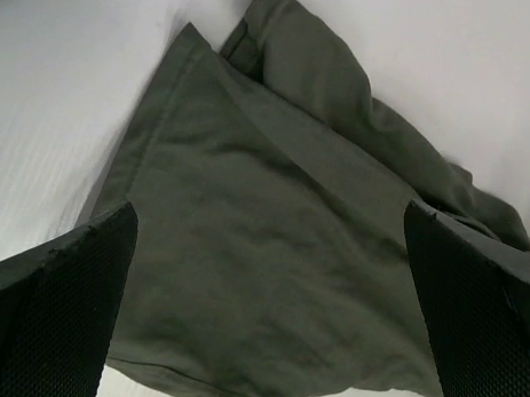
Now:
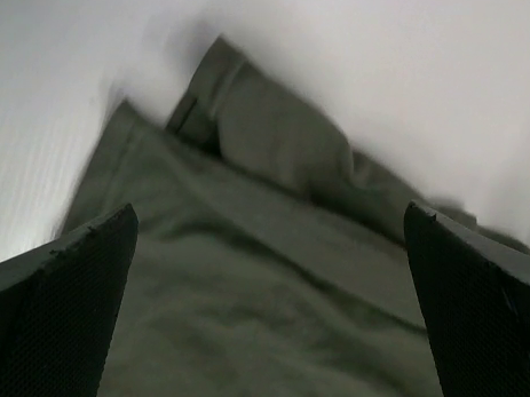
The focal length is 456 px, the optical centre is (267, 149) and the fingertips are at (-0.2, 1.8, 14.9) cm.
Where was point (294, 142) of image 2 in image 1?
[326, 76]
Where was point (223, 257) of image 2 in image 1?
[258, 178]
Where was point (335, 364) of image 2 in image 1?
[348, 293]
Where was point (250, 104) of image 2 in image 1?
[293, 36]
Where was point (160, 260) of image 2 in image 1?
[205, 173]
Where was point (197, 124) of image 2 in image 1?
[245, 53]
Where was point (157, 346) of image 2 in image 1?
[196, 253]
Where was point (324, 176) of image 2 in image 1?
[347, 113]
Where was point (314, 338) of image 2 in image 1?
[330, 265]
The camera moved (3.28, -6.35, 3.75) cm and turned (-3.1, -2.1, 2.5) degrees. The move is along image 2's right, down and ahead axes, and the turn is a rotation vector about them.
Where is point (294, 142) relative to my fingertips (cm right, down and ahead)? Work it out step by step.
Same point in image 1: (326, 76)
Lens distortion: small
Corrected for the turn = (326, 76) rotated by (3.1, 2.1, -2.5) degrees = (340, 47)
Shift in y = 47 - 142 = -95 px
Pixels from centre = 47 - 149 = -102 px
Depth = (focal length * move down - pixels from centre * move ahead) / shift = (456 * (-6.35) - (-102) * 3.75) / (-95) = (-2895.6 - (-382.5)) / (-95) = -2513.1 / (-95) = 26.5 cm
Right of the camera = (x - centre x) * depth / focal length = (294 - 267) * 26.5 / 456 = 1.6 cm
Down from the camera = (y - centre y) * depth / focal length = (142 - 149) * 26.5 / 456 = -0.4 cm
Offset = (right, down, depth) - fingertips = (1.6, -0.4, 26.5) - (-0.2, 1.8, 14.9) = (1.8, -2.2, 11.6) cm
Between the fingers? no
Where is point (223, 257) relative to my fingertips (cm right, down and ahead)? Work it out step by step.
Same point in image 1: (258, 178)
Lens distortion: small
Corrected for the turn = (258, 178) rotated by (3.1, 2.1, -2.5) degrees = (275, 153)
Shift in y = 153 - 257 = -104 px
Pixels from centre = 153 - 149 = 4 px
Depth = (focal length * move down - pixels from centre * move ahead) / shift = (456 * (-6.35) - 4 * 3.75) / (-104) = (-2895.6 - 15) / (-104) = -2910.6 / (-104) = 28.0 cm
Right of the camera = (x - centre x) * depth / focal length = (223 - 267) * 28.0 / 456 = -2.7 cm
Down from the camera = (y - centre y) * depth / focal length = (257 - 149) * 28.0 / 456 = 6.6 cm
Offset = (right, down, depth) - fingertips = (-2.7, 6.6, 28.0) - (-0.2, 1.8, 14.9) = (-2.5, 4.8, 13.1) cm
Between the fingers? no
